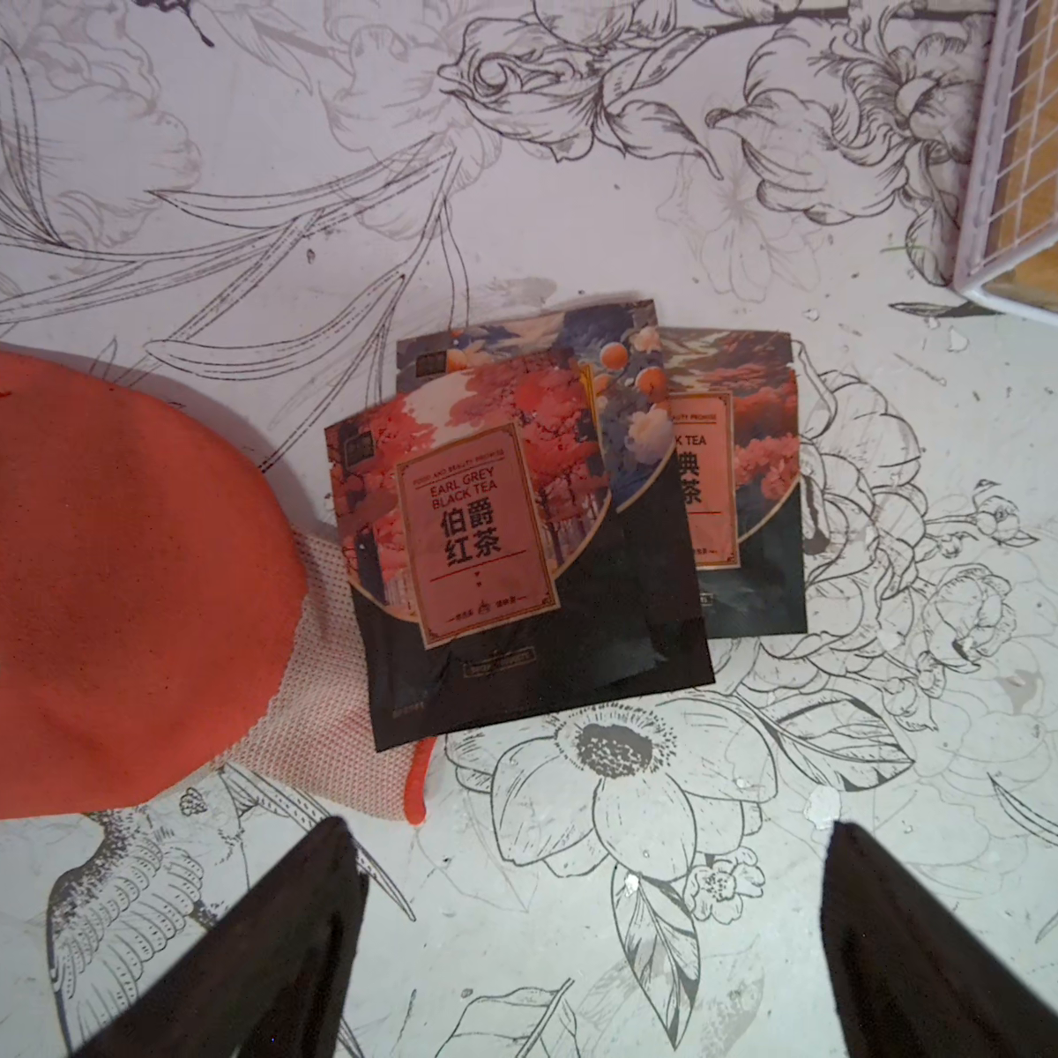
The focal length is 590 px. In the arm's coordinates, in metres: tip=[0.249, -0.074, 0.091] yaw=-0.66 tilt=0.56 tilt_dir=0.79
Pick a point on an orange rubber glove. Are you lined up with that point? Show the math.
Orange rubber glove: pixel (32, 568)
Going straight down, the gripper lands at: (573, 722)
Gap right in the image ≈ -0.145 m
Gap up in the image ≈ 0.043 m
Image right, in the arm's axes = (cos(yaw), sin(yaw)) = (cos(-0.66), sin(-0.66)) = (0.790, -0.613)
Image up, in the arm's axes = (-sin(yaw), cos(yaw)) = (0.613, 0.790)
Move = gap right × image right + gap up × image up = -0.145 × (0.790, -0.613) + 0.043 × (0.613, 0.790) = (-0.088, 0.123) m
Target = tip + move = (0.249, -0.074) + (-0.088, 0.123) = (0.161, 0.049) m
Distance to move = √((-0.088)² + 0.123²) = 0.151 m
Lined up (within 0.02 m)? 0.151 ≥ 0.02, so no
